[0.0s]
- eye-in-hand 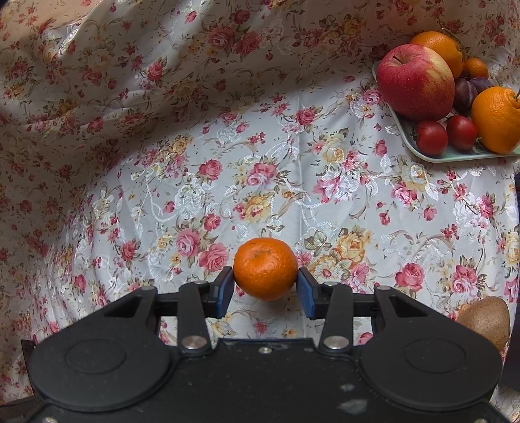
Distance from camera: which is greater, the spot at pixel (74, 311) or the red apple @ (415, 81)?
the spot at pixel (74, 311)
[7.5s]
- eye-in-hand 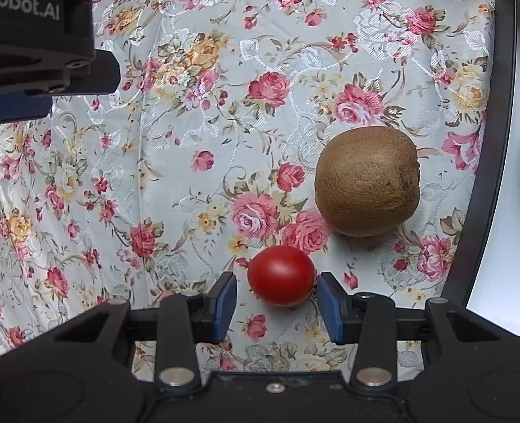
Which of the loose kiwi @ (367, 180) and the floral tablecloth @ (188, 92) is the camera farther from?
the floral tablecloth
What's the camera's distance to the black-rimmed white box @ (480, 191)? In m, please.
0.151 m
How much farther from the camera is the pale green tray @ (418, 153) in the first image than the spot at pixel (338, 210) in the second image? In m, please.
0.029 m
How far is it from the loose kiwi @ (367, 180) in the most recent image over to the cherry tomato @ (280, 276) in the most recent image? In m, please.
0.064 m
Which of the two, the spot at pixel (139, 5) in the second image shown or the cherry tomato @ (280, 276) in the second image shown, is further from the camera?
the spot at pixel (139, 5) in the second image shown
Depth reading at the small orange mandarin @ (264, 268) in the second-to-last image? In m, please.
0.129 m
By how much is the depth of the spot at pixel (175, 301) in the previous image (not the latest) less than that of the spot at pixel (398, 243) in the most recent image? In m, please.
0.092 m
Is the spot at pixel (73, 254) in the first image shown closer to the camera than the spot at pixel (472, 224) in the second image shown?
no
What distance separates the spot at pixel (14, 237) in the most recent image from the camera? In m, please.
0.239 m
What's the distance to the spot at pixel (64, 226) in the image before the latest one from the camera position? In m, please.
0.295 m
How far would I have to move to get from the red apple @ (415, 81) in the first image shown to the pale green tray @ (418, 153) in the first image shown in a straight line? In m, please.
0.065 m
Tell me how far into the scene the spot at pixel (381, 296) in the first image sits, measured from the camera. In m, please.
0.080 m
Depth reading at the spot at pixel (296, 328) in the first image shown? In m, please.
0.173 m
